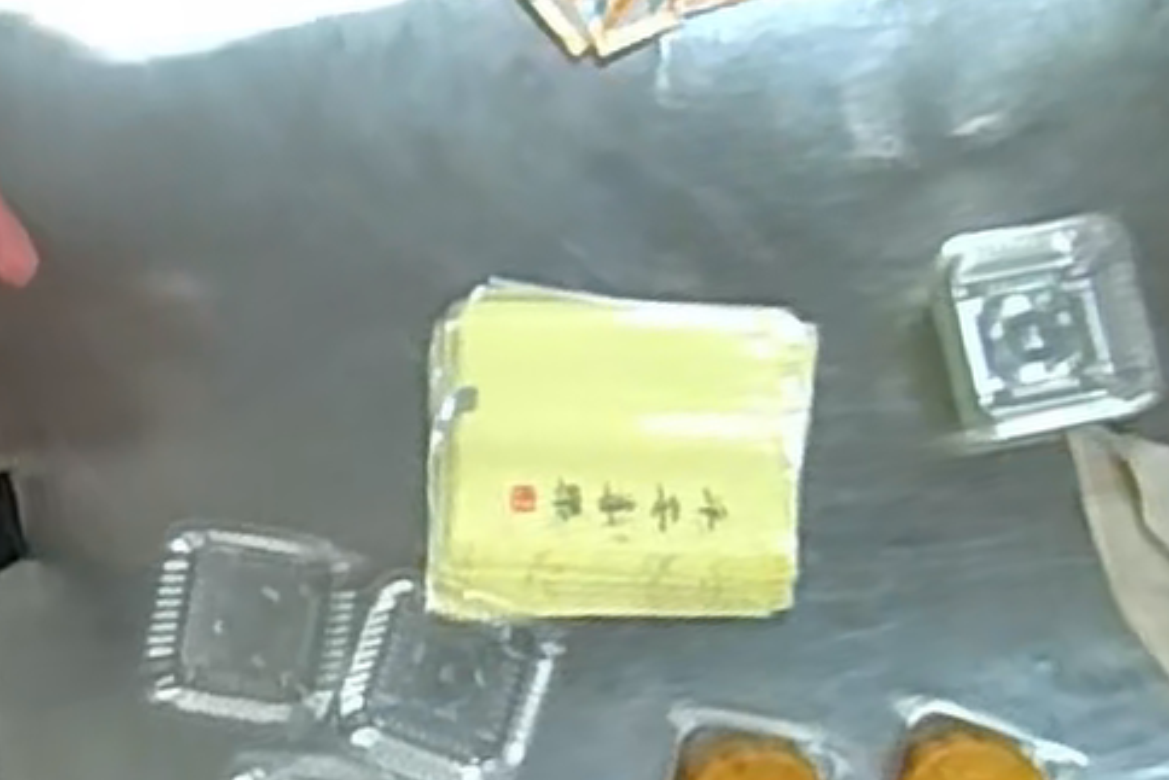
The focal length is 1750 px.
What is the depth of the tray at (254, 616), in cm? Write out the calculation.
Endpoints: (145, 630), (356, 630)
Physical size ≈ 7.2 cm
Size in pixels = 356 - 145 = 211 px
Distance from the camera = focal length × physical size / size in pixels = 1750 × 7.2 / 211 = 59.7 cm
